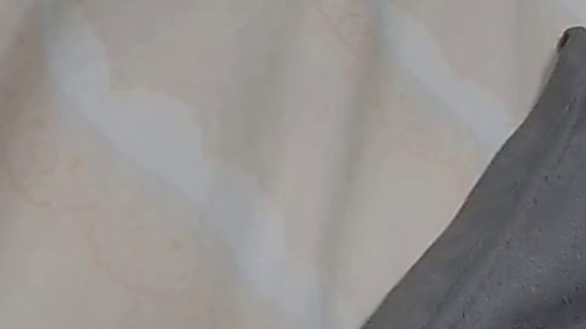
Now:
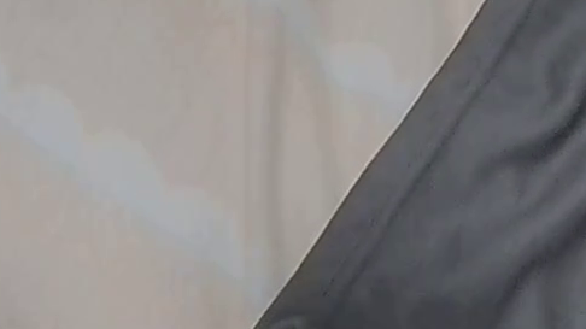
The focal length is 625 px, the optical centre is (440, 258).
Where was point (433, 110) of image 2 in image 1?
out of view
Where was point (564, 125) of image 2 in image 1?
out of view
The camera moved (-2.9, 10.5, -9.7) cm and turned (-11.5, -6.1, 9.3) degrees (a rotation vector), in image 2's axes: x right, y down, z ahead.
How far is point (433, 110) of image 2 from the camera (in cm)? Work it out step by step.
Match in image 1: out of view, so can't triangulate
Estimated depth ~ 19.8 cm
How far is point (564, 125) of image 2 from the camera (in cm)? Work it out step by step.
Match in image 1: out of view, so can't triangulate
Estimated depth ~ 21.3 cm
